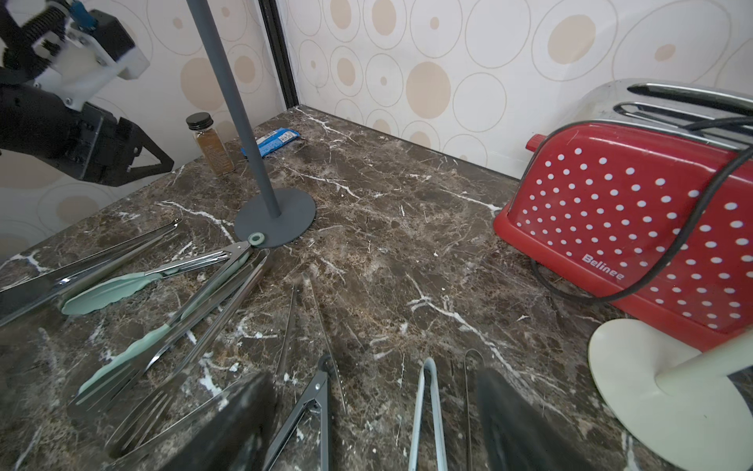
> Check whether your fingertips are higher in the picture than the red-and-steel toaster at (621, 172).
no
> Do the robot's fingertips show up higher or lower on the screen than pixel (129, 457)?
higher
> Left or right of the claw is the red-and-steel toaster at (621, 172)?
right
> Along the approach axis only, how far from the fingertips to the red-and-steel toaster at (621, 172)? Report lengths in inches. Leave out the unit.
7.8
